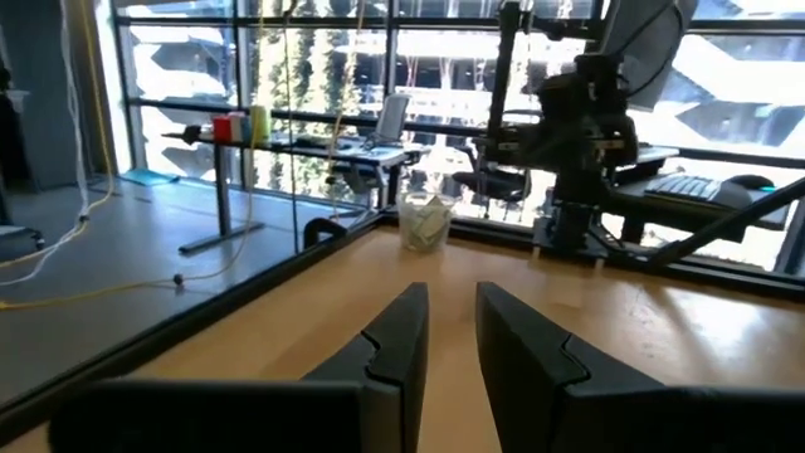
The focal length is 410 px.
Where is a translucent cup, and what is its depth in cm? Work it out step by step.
Pixel: (425, 208)
Opposite edges: (399, 222), (449, 222)
Size in the image = 449 − 399 = 50 px
Real size ≈ 8.7 cm
Depth = focal length × real size ÷ size in the image = 410 × 8.7 ÷ 50 = 71.3 cm
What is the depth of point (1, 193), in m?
2.54
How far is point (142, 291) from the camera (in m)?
2.14
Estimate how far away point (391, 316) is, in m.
0.08
